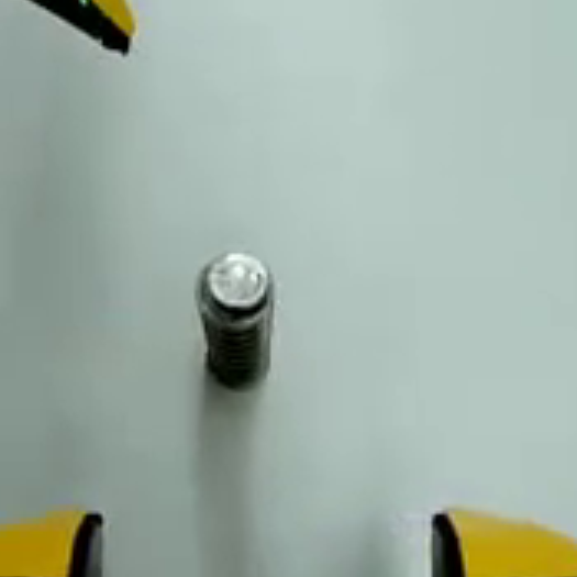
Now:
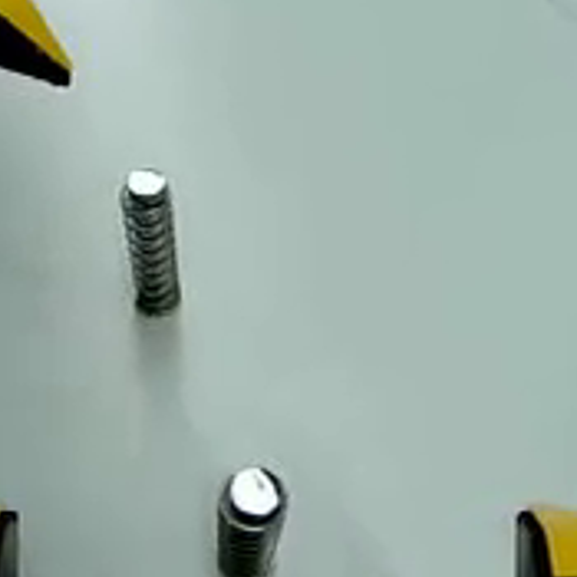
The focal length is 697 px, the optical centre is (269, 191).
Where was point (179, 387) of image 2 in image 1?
[235, 499]
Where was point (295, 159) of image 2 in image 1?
[460, 171]
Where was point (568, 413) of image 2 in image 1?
out of view
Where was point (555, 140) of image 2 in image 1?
out of view
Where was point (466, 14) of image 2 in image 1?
out of view
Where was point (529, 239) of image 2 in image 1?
out of view
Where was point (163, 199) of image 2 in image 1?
[254, 305]
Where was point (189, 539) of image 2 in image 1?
out of view
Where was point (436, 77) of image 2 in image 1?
out of view
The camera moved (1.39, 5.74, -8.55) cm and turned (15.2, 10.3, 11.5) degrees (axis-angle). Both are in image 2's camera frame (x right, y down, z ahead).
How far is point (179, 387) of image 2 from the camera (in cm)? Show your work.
Same point in image 1: (235, 499)
Lens distortion: too large to triangulate
Depth by eye ≈ 22.3 cm
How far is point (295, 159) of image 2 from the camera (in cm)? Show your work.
Same point in image 1: (460, 171)
Lens distortion: small
Without the rotation = (460, 171) rotated by (-15.2, -10.3, -11.5) degrees = (344, 331)
Parallax in y = 331 − 159 = 172 px
Pixels from centre = 331 − 191 = 140 px
Depth = (focal length × move down − pixels from centre × move ahead) ÷ parallax = (697 × 5.74 − 140 × (-8.55)) ÷ 172 = (4000.78 − (-1197)) ÷ 172 = 5197.78 ÷ 172 = 30.2 cm
